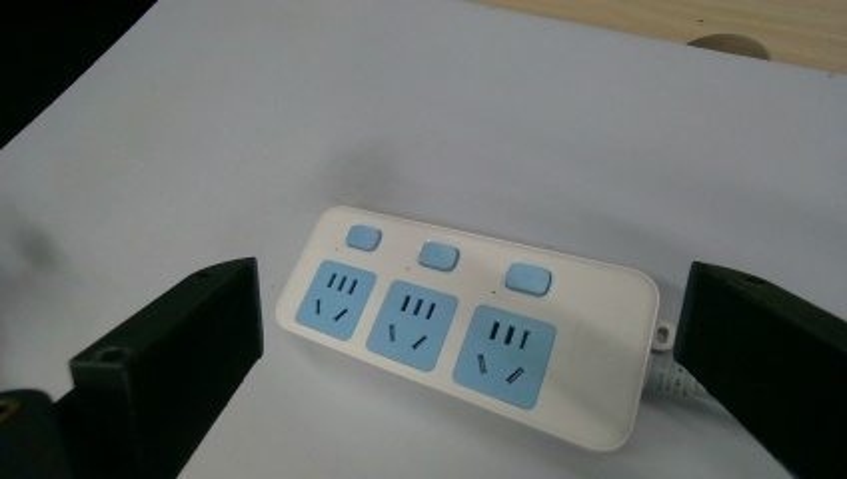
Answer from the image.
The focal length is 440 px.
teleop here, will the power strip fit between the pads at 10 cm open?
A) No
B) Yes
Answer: B)
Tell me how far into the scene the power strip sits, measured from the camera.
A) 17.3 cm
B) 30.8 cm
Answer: A)
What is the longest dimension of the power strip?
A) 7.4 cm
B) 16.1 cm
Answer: B)
